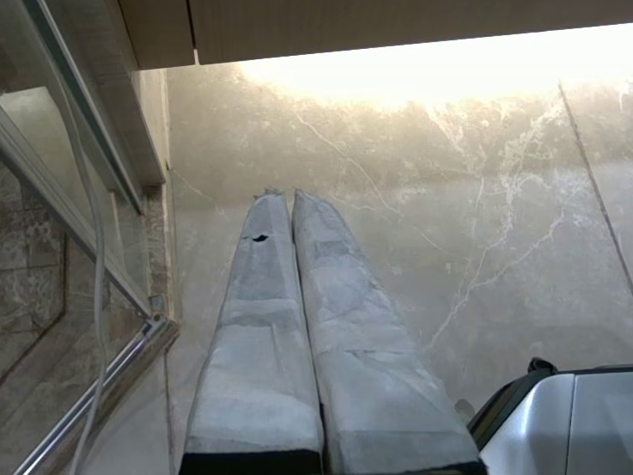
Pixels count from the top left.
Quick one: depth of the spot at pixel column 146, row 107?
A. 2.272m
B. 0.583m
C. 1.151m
B.
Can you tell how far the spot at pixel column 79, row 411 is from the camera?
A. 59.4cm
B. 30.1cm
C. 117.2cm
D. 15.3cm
A.
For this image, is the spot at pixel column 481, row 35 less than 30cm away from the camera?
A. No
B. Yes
A.
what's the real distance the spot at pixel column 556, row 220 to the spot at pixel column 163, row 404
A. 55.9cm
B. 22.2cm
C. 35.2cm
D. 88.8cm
A.
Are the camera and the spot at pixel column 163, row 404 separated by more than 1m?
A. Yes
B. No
B.
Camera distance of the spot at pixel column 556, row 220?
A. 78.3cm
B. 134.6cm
A.
